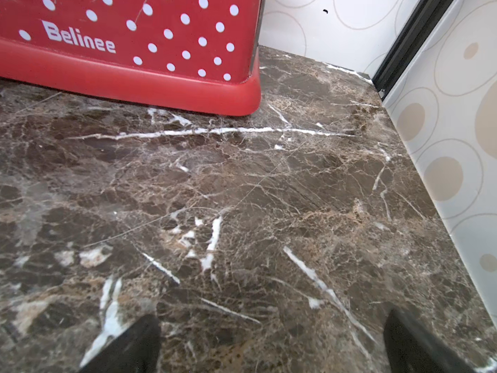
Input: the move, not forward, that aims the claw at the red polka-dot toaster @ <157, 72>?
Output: Left by 3.8 inches; up by 3.2 inches
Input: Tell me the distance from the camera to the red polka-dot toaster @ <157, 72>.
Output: About 7.5 inches
